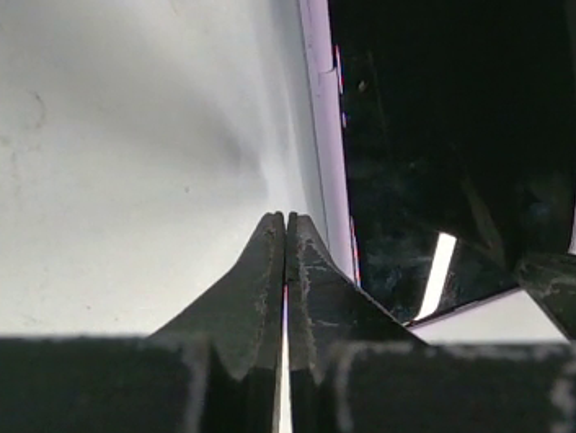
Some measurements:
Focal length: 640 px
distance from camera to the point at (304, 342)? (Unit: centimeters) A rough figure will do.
about 8 cm

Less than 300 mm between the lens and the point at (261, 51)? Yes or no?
yes

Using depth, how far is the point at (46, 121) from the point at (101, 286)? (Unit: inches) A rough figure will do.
about 2 in

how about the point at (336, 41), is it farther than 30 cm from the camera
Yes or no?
no

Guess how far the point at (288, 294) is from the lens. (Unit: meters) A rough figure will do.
about 0.10 m

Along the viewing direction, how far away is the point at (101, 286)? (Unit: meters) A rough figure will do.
about 0.16 m

